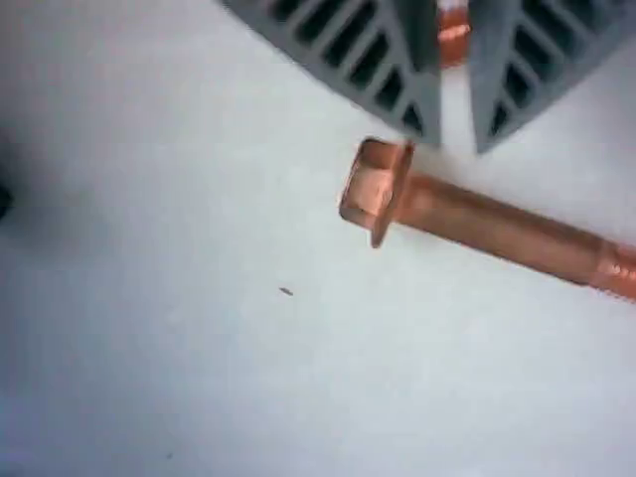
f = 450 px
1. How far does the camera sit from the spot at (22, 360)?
roughly 0.151 metres
